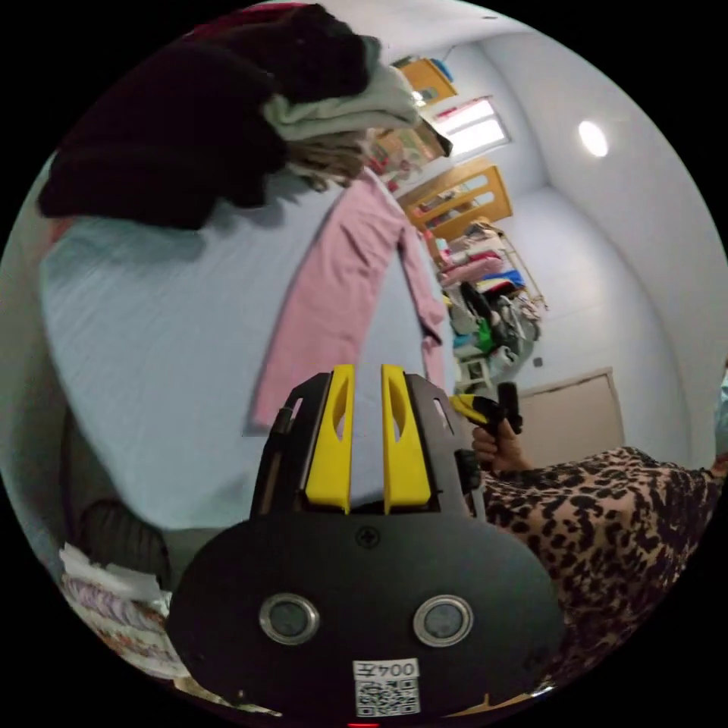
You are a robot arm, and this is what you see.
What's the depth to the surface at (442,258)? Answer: 217.8 cm
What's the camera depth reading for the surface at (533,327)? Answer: 164.2 cm
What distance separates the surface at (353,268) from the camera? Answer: 40.5 cm
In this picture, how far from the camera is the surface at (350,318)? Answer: 36.8 cm
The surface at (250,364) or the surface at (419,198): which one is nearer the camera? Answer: the surface at (250,364)
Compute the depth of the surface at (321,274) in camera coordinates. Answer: 33.1 cm
